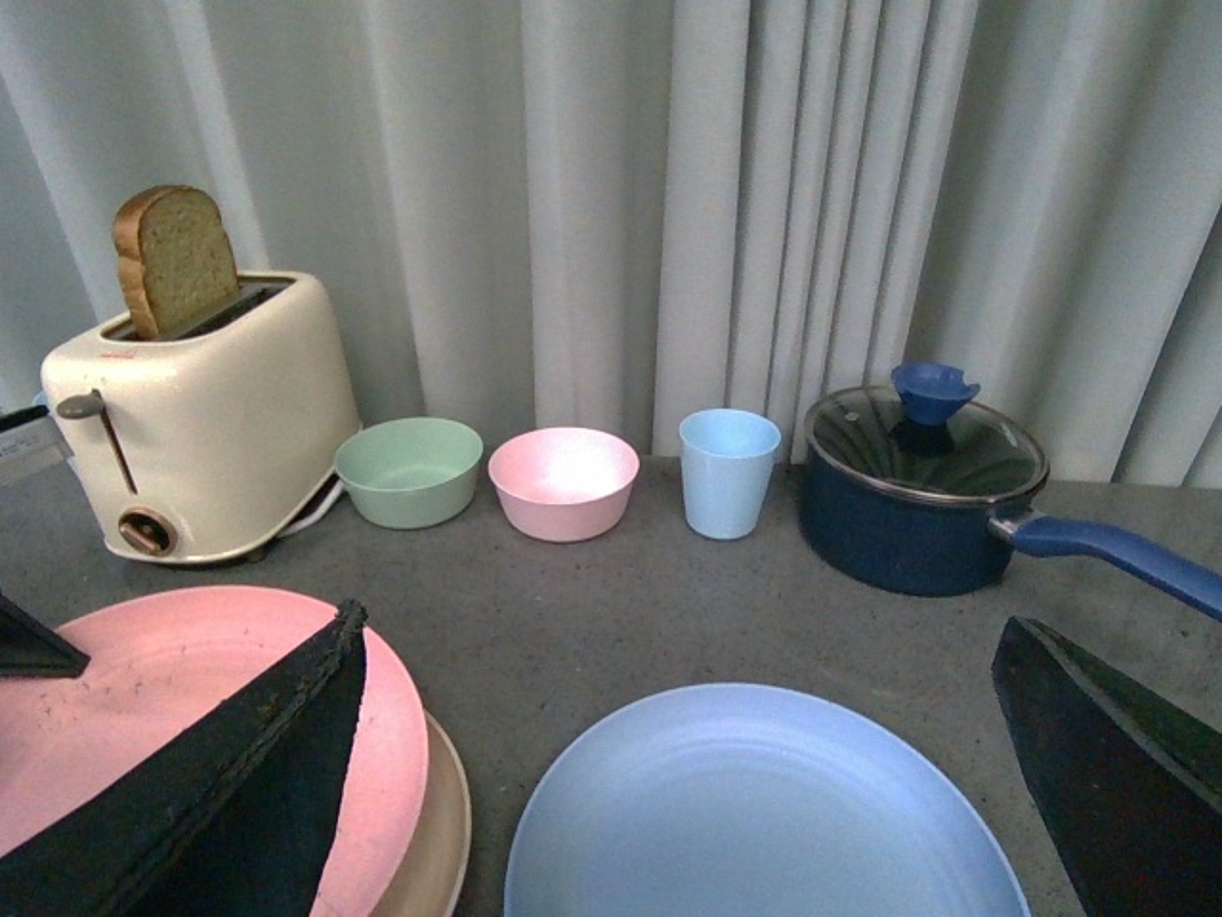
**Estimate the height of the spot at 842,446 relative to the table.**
Measured up from the table, the spot at 842,446 is at 8.5 centimetres.

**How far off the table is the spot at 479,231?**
Relative to the table, the height of the spot at 479,231 is 19.0 centimetres.

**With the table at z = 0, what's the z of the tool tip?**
The tool tip's height over the table is 27.6 centimetres.

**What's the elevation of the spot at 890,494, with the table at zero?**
The spot at 890,494 is 8.0 centimetres above the table.

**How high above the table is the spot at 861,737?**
Measured up from the table, the spot at 861,737 is at 2.3 centimetres.

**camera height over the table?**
The camera is 34.8 centimetres above the table.

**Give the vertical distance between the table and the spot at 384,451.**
Measured up from the table, the spot at 384,451 is at 2.2 centimetres.

